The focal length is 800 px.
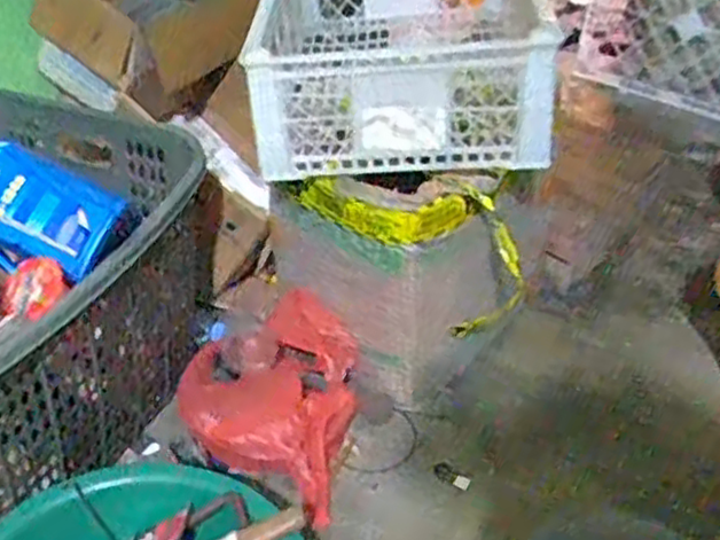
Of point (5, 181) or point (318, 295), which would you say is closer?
point (5, 181)

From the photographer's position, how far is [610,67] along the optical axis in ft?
5.384

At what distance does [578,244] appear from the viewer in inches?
45.53

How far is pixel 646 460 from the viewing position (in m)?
1.059

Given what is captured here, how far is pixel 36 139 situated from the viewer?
103.7cm

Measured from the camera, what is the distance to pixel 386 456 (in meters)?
0.976

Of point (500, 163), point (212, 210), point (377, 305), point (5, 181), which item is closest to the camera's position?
point (5, 181)

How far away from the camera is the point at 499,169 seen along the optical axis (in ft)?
2.801

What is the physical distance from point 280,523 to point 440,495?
0.906 feet

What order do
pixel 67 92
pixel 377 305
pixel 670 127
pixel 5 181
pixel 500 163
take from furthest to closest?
pixel 670 127, pixel 67 92, pixel 377 305, pixel 500 163, pixel 5 181

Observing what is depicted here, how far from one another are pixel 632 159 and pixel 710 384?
0.379 meters

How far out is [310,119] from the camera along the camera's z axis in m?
0.855

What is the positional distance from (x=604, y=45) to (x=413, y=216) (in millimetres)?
983

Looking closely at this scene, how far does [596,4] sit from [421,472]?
133.7cm

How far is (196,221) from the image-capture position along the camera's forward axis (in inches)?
42.03

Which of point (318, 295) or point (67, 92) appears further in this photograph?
point (67, 92)

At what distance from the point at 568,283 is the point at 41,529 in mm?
781

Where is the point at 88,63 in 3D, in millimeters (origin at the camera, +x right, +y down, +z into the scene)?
(-387, -295, 1131)

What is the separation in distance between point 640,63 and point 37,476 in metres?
1.331

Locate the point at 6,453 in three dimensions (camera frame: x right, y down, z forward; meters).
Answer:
(-0.335, 0.174, 0.735)

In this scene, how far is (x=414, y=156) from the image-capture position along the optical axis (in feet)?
2.832

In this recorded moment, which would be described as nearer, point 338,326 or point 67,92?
point 338,326

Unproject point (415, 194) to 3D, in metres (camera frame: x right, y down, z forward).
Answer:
(0.059, -0.081, 0.871)
